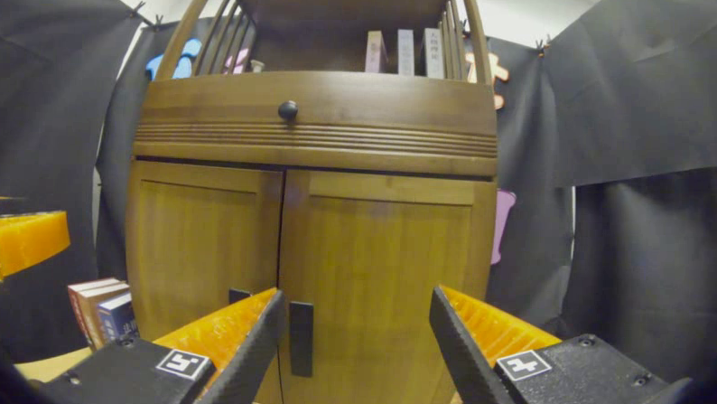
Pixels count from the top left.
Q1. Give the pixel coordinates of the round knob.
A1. (287, 110)

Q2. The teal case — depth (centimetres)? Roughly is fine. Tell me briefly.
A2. I'd need a view that shows the teal case, and this one doesn't.

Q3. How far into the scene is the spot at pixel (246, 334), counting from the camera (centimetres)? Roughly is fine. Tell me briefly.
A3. Around 10 cm.

